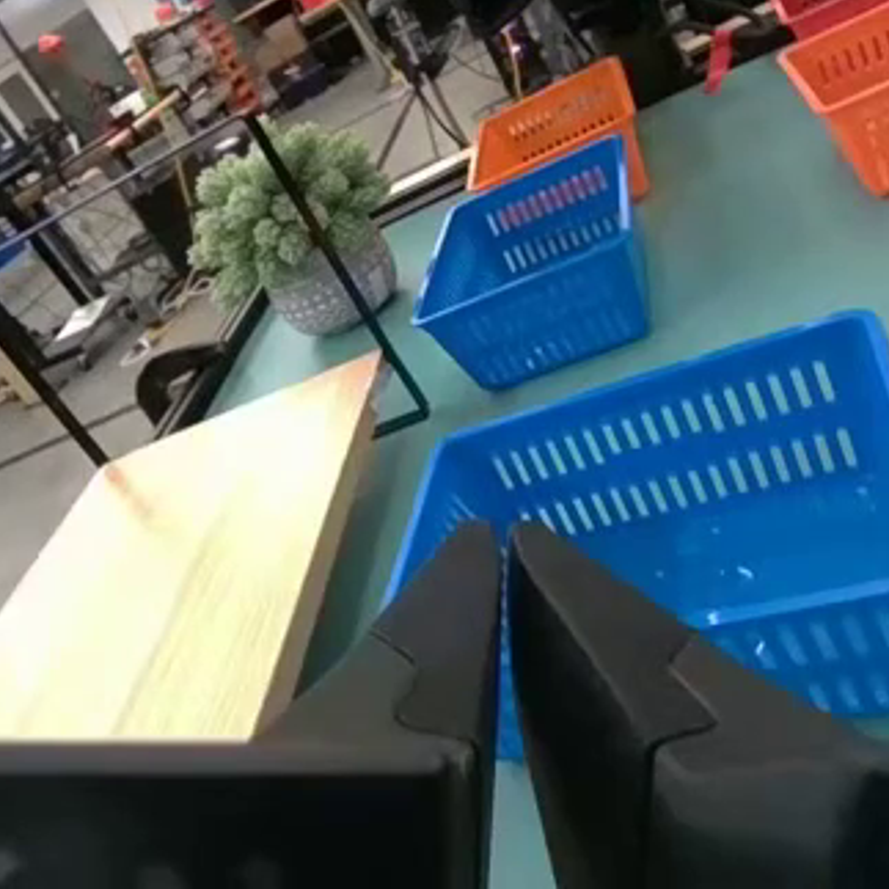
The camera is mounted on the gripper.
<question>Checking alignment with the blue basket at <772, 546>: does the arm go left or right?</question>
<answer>Right</answer>
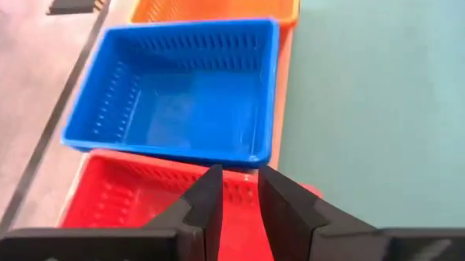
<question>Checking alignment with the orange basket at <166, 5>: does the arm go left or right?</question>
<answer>Left</answer>
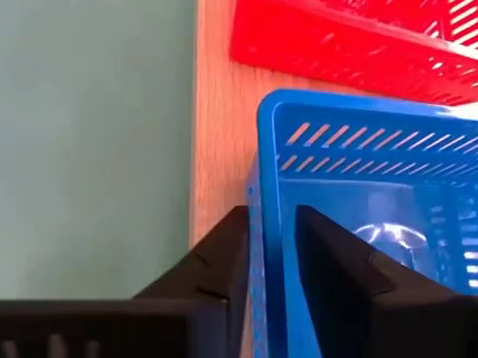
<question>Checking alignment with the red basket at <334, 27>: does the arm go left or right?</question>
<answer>Right</answer>
